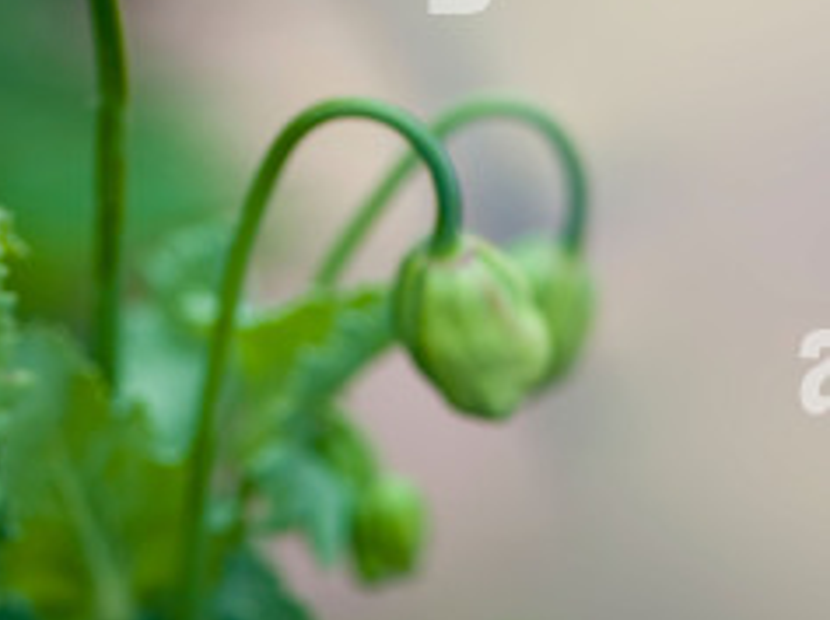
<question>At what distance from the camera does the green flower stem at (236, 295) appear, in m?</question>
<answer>Roughly 0.421 m.</answer>
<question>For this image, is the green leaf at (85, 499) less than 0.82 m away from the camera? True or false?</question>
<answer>True.</answer>
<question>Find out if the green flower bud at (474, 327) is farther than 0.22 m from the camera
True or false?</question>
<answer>True.</answer>
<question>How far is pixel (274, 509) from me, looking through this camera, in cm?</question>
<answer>Roughly 46.1 cm.</answer>
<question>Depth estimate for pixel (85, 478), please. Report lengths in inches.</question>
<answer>Roughly 17.4 in.</answer>
